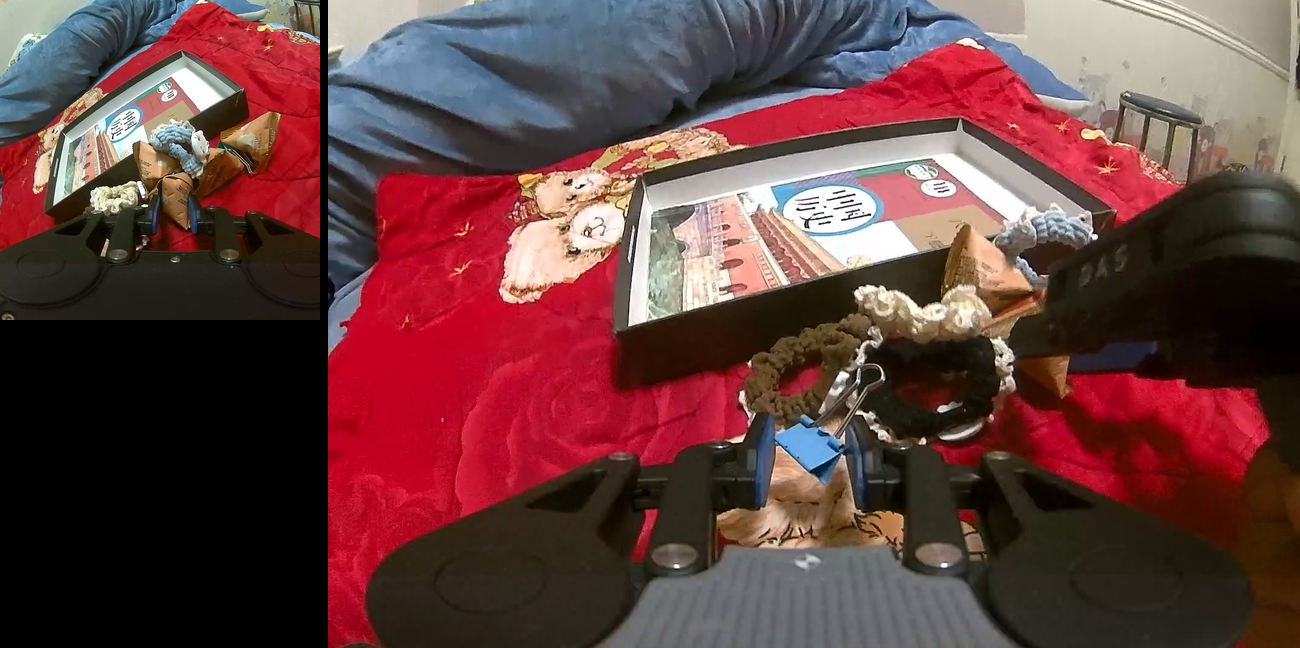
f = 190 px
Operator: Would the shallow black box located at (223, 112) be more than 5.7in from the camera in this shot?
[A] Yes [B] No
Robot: A
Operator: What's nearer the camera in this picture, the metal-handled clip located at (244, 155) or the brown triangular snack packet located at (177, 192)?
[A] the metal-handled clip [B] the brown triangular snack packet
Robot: B
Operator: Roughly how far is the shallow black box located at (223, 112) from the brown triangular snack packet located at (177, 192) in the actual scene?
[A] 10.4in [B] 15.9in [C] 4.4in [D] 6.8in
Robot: C
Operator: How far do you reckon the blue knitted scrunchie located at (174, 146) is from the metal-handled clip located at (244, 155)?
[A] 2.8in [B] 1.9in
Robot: A
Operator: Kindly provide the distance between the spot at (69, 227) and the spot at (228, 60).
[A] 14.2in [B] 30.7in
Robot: A
